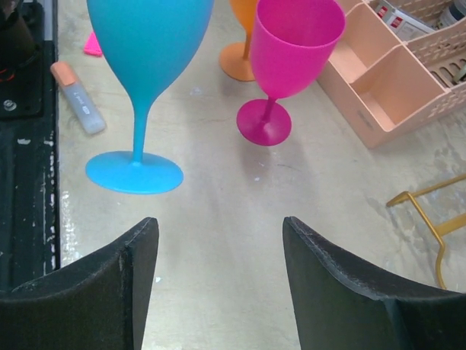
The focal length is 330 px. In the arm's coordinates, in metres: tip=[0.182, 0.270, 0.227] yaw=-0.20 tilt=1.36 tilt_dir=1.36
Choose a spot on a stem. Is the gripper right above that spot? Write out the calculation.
Stem: pixel (140, 110)
Going straight down, the gripper lands at: (203, 295)
Offset right in the image ≈ -0.053 m
Offset up in the image ≈ 0.097 m
Image right, in the arm's axes = (cos(yaw), sin(yaw)) = (cos(-0.20), sin(-0.20)) = (0.980, -0.199)
Image up, in the arm's axes = (-sin(yaw), cos(yaw)) = (0.199, 0.980)
Move = offset right × image right + offset up × image up = -0.053 × (0.980, -0.199) + 0.097 × (0.199, 0.980) = (-0.033, 0.106) m
Target = tip + move = (0.182, 0.270) + (-0.033, 0.106) = (0.149, 0.376) m
Distance to move = √((-0.033)² + 0.106²) = 0.111 m
Lined up (within 0.02 m)? 0.111 ≥ 0.02, so no
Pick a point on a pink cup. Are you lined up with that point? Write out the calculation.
Pink cup: pixel (299, 26)
Going straight down, the gripper lands at: (203, 295)
Offset right in the image ≈ 0.086 m
Offset up in the image ≈ 0.249 m
Image right, in the arm's axes = (cos(yaw), sin(yaw)) = (cos(-0.20), sin(-0.20)) = (0.980, -0.199)
Image up, in the arm's axes = (-sin(yaw), cos(yaw)) = (0.199, 0.980)
Move = offset right × image right + offset up × image up = 0.086 × (0.980, -0.199) + 0.249 × (0.199, 0.980) = (0.134, 0.227) m
Target = tip + move = (0.182, 0.270) + (0.134, 0.227) = (0.316, 0.497) m
Distance to move = √(0.134² + 0.227²) = 0.264 m
Lined up (within 0.02 m)? 0.264 ≥ 0.02, so no
